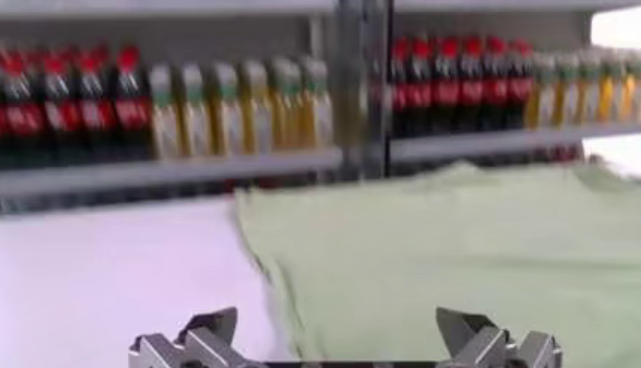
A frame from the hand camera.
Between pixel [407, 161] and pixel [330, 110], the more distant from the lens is pixel [407, 161].
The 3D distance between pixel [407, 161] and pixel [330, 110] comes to 39.3cm.
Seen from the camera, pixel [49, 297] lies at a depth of 41.5cm.
